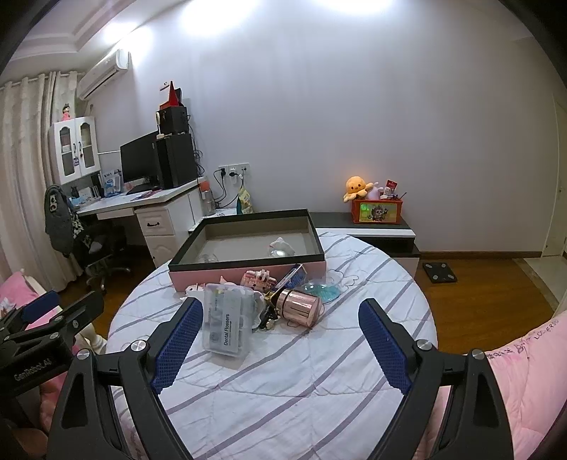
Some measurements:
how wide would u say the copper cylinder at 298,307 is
About 4.1 centimetres, judging by the image.
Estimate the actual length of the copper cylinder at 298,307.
Somewhere around 6.1 centimetres.
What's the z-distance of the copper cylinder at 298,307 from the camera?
Looks like 28.1 centimetres.
